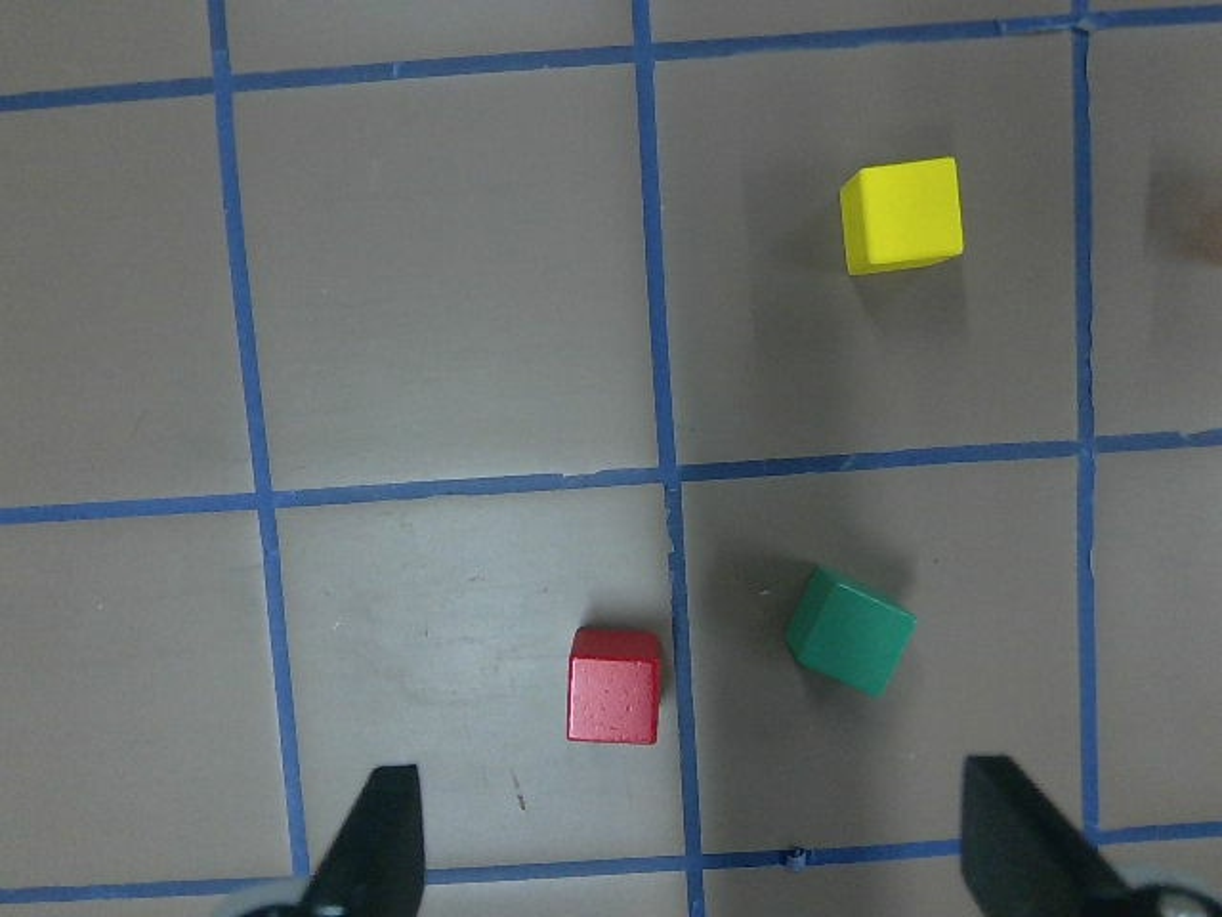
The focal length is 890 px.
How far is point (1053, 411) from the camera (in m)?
0.511
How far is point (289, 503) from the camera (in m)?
0.520
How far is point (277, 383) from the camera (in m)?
0.514
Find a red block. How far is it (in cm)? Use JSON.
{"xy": [613, 663], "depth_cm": 47.3}
